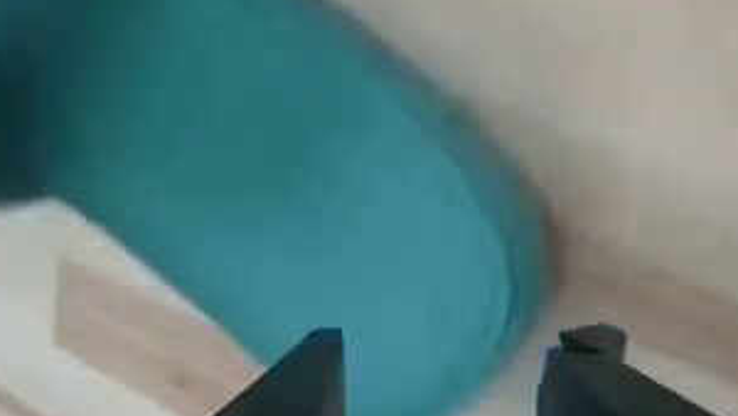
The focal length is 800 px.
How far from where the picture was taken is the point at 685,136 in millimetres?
171

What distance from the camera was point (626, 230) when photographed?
7.17 inches

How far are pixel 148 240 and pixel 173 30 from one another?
59mm

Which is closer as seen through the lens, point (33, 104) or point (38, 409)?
point (33, 104)

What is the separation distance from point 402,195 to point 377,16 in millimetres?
47

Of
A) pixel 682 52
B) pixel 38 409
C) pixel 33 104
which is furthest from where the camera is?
pixel 38 409

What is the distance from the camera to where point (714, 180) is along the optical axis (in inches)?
6.72

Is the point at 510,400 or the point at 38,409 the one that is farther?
the point at 38,409

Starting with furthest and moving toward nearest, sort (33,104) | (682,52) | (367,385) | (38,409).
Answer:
(38,409), (33,104), (367,385), (682,52)

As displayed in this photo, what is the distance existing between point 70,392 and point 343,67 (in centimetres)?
18.2

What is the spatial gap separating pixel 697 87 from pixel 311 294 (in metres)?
0.099

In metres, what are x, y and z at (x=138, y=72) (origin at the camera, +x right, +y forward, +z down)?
(-0.060, 0.208, -0.035)

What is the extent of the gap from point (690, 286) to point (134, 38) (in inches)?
5.81

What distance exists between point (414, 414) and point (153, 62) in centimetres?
11.0

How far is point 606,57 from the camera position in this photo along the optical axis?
0.175 meters

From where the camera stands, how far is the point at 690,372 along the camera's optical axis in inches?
7.22

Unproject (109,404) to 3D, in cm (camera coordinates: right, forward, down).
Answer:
(-9.3, 28.4, 7.1)

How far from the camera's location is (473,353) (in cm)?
17.5

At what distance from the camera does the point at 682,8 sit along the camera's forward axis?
0.543 feet

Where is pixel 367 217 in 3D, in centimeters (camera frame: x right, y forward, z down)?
(0.0, 18.6, 0.2)

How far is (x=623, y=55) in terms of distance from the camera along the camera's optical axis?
0.568 ft

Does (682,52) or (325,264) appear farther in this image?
(325,264)

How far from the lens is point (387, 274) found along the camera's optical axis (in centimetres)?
18.5
